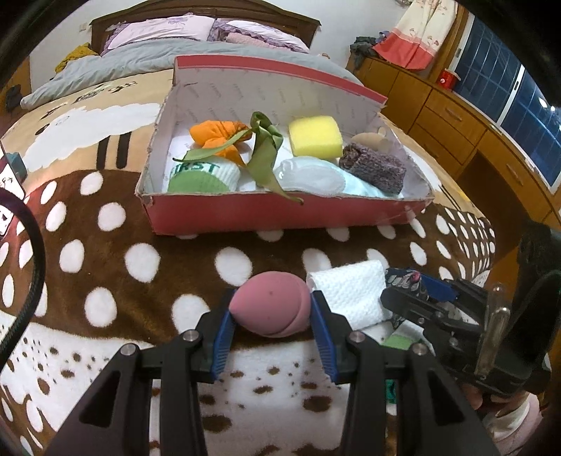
the pink egg-shaped sponge located at (272,303) z-depth = 3.9 inches.
nearer the camera, the yellow sponge located at (316,137) or the red box located at (281,214) = The red box.
depth order the purple knit sock located at (373,168) vs pixel (402,329) - farther = The purple knit sock located at (373,168).
